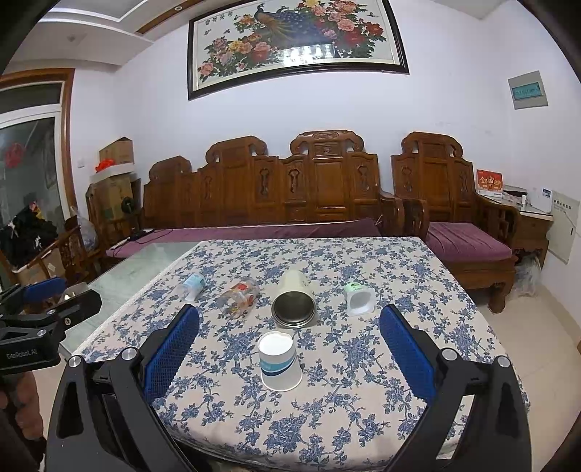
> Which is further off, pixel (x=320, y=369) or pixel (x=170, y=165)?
pixel (x=170, y=165)
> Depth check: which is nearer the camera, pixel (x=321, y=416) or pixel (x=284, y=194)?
pixel (x=321, y=416)
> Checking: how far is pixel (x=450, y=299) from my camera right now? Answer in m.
0.447
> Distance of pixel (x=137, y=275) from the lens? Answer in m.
0.743
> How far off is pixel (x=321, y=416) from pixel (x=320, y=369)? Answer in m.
0.095
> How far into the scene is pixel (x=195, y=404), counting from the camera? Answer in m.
0.271
